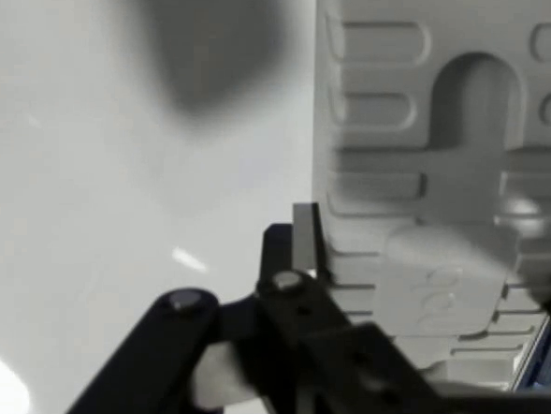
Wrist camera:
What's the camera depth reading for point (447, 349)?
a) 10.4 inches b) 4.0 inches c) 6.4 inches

c)

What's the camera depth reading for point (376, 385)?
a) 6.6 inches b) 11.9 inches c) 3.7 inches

c)

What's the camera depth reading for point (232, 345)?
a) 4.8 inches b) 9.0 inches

a)

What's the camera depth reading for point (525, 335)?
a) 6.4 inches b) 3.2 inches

a)

